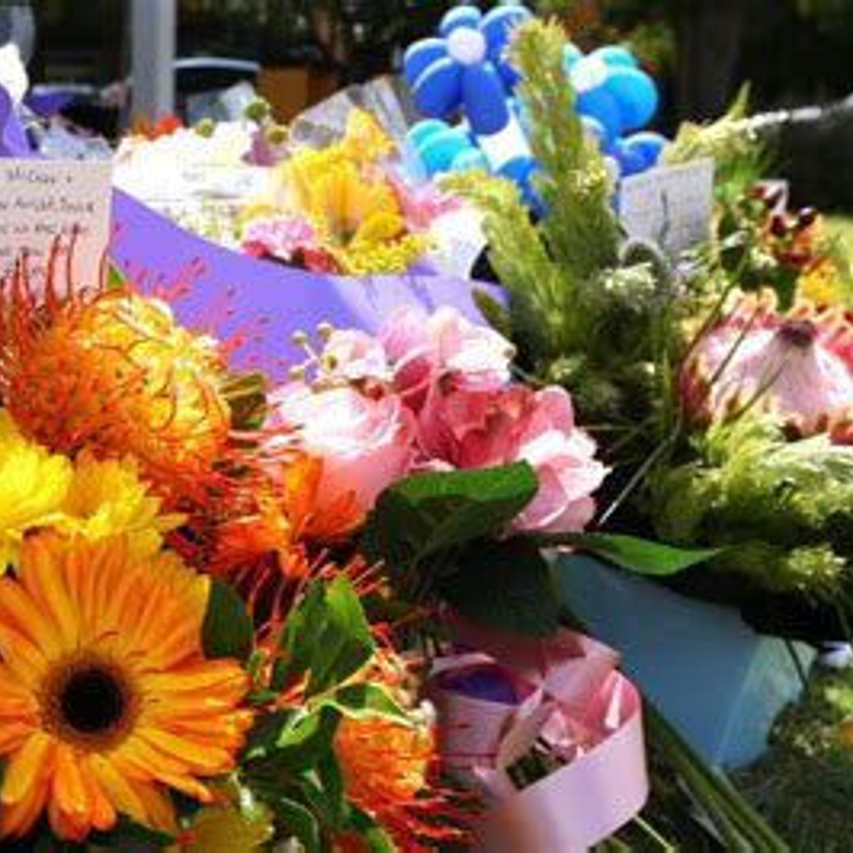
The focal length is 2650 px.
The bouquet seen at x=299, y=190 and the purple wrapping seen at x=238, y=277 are 225 millimetres apart.
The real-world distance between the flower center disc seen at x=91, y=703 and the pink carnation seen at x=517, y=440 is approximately 271 millimetres.
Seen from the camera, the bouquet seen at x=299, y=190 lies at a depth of 1434 millimetres.
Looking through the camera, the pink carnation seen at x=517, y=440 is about 1093 millimetres away.
